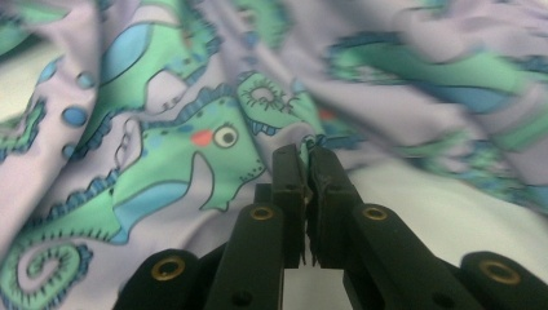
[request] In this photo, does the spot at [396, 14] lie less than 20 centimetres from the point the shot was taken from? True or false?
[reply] true
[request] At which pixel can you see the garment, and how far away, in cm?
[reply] [194, 149], 9.8 centimetres
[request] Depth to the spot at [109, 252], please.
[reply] around 8.6 centimetres
